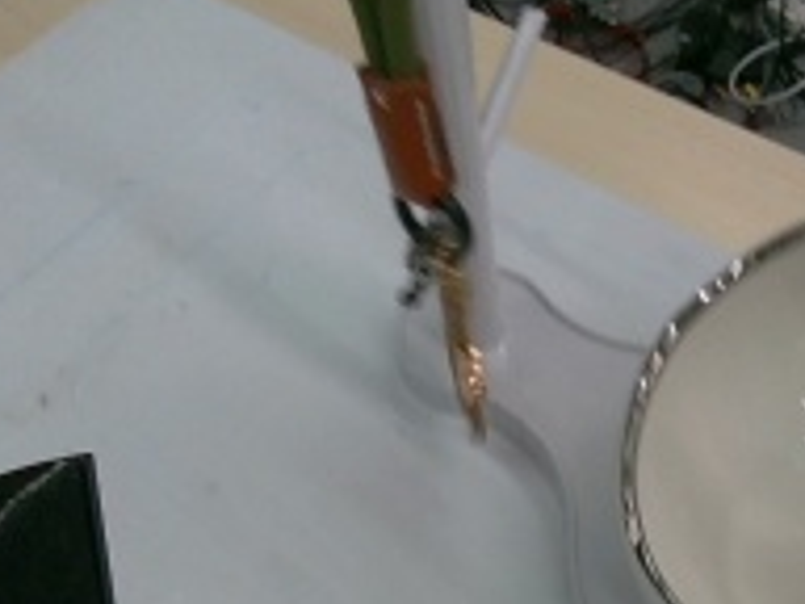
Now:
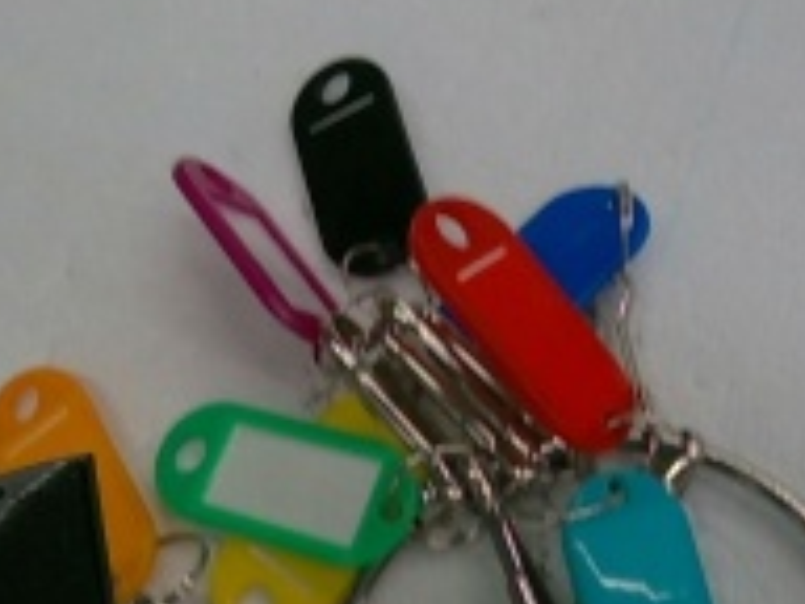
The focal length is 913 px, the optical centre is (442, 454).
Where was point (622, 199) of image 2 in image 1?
out of view
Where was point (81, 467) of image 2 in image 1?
on the gripper
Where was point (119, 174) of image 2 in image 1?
out of view
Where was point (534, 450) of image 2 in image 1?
out of view
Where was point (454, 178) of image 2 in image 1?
out of view
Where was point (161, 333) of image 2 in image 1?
out of view
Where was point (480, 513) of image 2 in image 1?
out of view
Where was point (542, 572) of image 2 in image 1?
out of view
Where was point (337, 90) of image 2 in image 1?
out of view
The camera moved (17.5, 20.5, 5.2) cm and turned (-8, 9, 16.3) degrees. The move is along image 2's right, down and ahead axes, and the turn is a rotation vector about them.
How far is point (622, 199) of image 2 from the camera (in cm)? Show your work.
Match in image 1: out of view, so can't triangulate
Depth by eye: about 15.8 cm
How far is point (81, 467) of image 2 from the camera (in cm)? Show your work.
Match in image 1: it moves with the camera, so can't triangulate
Depth by eye: about 8.9 cm
